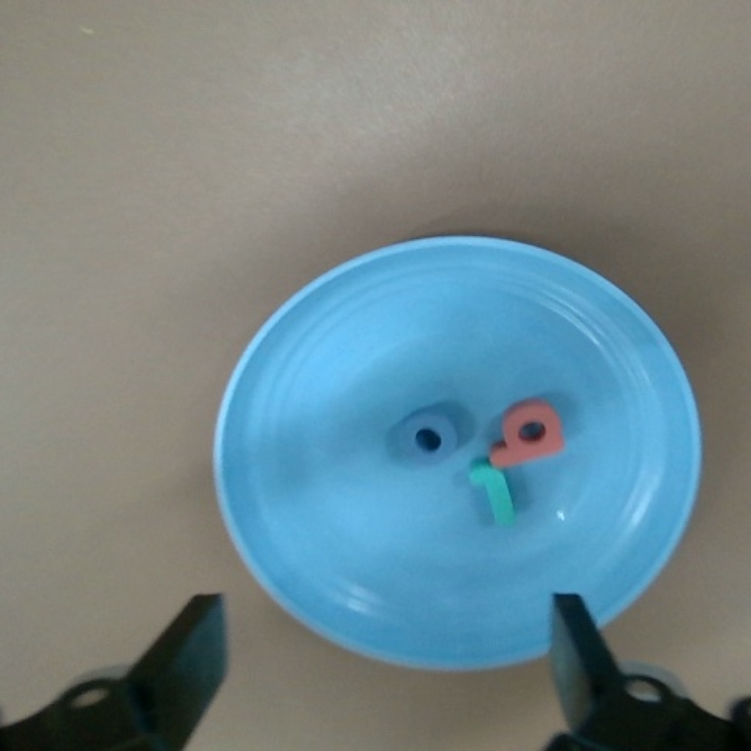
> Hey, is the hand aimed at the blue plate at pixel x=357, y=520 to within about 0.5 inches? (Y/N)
N
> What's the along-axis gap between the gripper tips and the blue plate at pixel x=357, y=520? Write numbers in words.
four inches
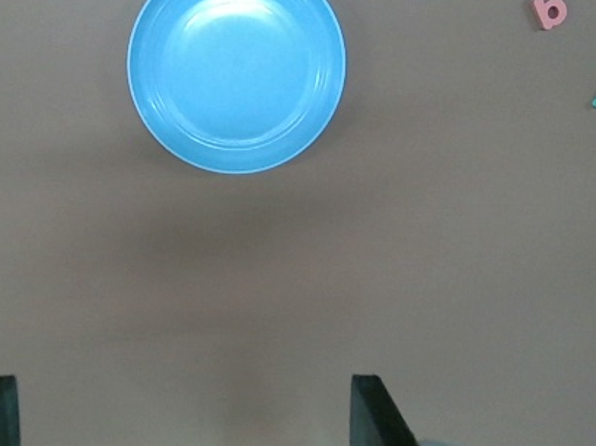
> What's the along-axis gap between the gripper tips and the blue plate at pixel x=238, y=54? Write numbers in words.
fifteen inches
